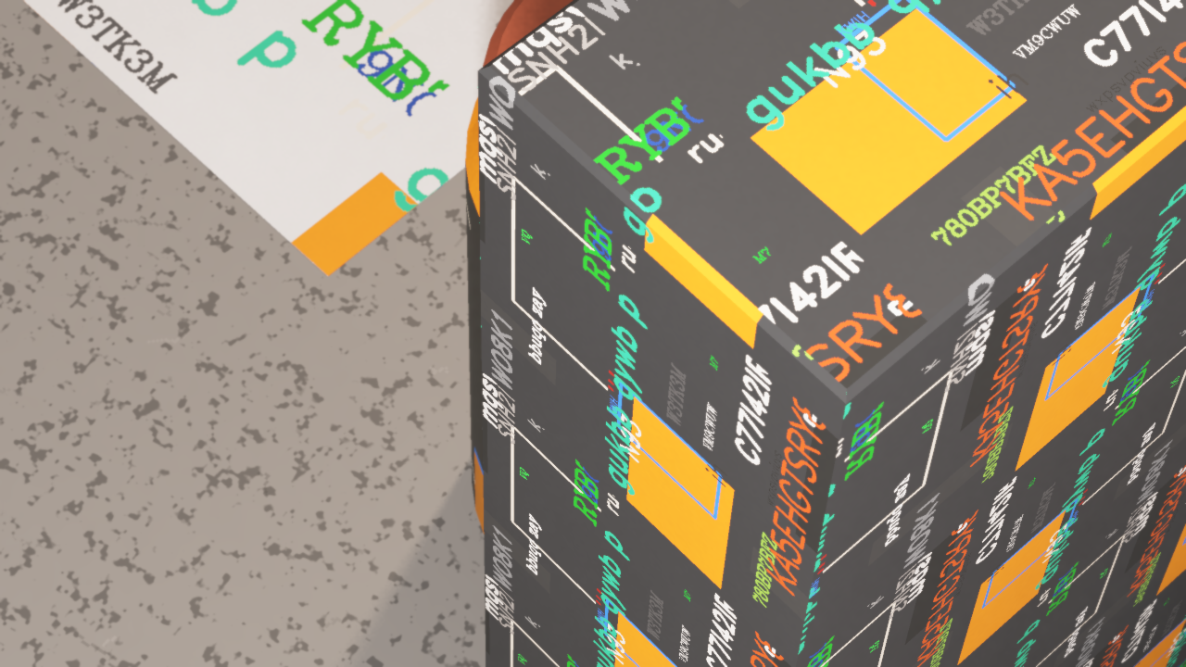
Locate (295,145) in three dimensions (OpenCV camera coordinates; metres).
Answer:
(-0.060, -0.038, 0.625)

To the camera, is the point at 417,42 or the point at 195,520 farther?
the point at 417,42

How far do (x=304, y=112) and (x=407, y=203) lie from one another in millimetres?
30

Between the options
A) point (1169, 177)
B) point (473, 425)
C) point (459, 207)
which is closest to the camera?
point (1169, 177)

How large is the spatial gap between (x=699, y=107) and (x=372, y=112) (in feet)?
1.112

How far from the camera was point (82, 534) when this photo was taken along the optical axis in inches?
22.82

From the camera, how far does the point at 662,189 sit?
29.1cm

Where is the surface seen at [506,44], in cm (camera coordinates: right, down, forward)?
(-1.3, -4.4, 47.5)

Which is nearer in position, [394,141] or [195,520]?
[195,520]

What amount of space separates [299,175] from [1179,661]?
0.214m

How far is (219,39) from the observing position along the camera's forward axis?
2.094 ft

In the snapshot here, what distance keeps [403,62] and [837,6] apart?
340mm

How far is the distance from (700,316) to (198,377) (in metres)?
0.316

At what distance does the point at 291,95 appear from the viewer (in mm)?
631

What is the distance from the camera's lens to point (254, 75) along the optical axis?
0.634 meters

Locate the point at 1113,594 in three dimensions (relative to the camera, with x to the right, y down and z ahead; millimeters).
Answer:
(71, 36, 424)

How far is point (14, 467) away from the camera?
587mm

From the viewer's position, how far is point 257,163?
0.623 meters

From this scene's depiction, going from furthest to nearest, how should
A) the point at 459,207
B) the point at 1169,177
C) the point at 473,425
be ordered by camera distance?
the point at 459,207
the point at 473,425
the point at 1169,177

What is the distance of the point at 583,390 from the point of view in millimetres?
328

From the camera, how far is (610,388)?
1.056ft

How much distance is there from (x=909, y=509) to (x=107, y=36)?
0.353m

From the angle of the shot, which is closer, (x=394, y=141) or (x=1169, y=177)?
(x=1169, y=177)
